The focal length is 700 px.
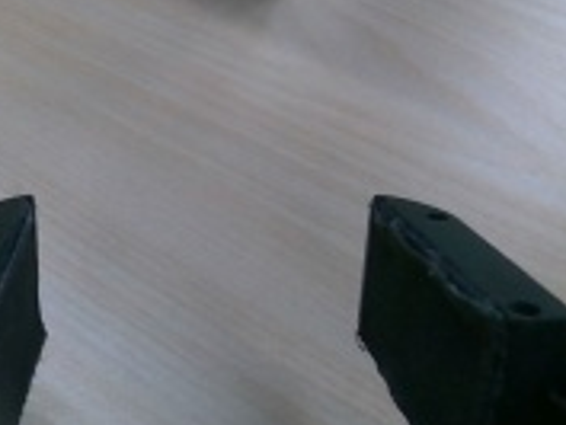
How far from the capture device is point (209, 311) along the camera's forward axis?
13.6 cm

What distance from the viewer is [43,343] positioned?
11.5 centimetres

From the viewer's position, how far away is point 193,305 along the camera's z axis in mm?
136

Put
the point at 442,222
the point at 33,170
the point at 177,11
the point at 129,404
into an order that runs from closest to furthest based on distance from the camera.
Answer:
the point at 442,222
the point at 129,404
the point at 33,170
the point at 177,11

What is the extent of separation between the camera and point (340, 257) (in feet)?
0.493

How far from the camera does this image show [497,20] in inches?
8.21

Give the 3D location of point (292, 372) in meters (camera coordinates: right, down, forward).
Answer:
(0.001, 0.030, 0.133)

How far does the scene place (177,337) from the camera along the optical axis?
0.131 metres

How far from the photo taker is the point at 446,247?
8.7cm

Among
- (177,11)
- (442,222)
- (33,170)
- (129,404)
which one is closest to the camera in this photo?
(442,222)

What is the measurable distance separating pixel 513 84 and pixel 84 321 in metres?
0.128

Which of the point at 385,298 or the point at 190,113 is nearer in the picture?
the point at 385,298

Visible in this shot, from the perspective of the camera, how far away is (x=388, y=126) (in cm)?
17.5

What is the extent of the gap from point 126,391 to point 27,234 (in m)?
0.048

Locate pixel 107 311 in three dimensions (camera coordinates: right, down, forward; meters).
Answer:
(-0.034, 0.019, 0.130)

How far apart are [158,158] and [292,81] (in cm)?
4.3

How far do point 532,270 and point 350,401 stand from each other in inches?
2.09

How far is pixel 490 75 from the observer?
19.5 cm

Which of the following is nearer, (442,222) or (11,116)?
(442,222)

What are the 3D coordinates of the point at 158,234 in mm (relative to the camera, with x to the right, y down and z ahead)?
(-26, 5, 143)

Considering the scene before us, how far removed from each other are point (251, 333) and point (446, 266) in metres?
0.060

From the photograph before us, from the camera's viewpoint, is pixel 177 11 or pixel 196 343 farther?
pixel 177 11

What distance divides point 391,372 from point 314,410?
0.039 metres
